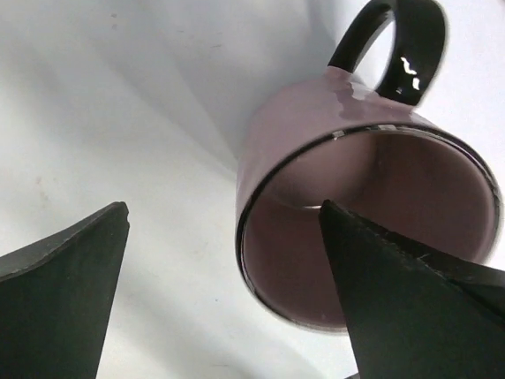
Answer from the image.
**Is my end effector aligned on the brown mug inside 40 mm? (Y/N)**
N

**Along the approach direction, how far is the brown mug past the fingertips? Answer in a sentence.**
The along-axis distance from the fingertips to the brown mug works out to 8 mm.

